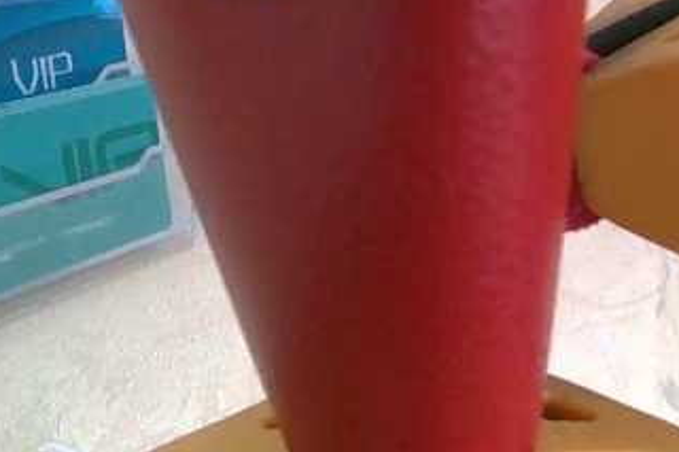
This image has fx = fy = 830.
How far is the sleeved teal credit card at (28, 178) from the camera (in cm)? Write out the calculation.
True size ≈ 5.8 cm
Endpoints: (11, 103), (50, 274)
Size in pixels = √((50 − 11)² + (274 − 103)²) = 175 px
Depth = focal length × true size / size in pixels = 830 × 5.8 / 175 = 27.5 cm
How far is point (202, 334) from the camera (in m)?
0.293
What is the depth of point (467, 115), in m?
0.036
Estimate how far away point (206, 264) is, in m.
0.312
